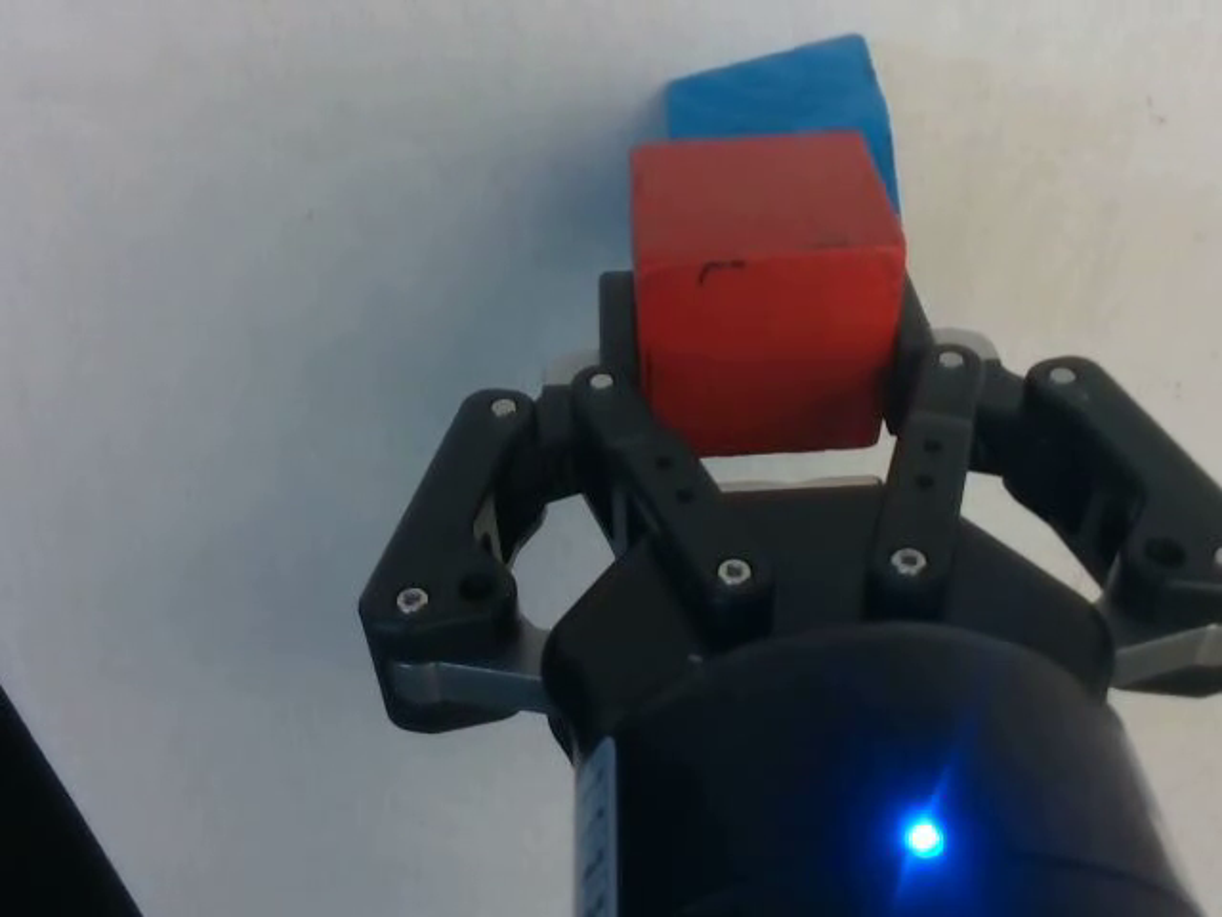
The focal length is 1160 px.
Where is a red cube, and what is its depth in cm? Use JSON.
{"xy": [766, 237], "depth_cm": 18.7}
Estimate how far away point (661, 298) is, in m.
0.187
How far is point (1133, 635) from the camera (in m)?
0.146
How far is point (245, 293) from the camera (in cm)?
33.3
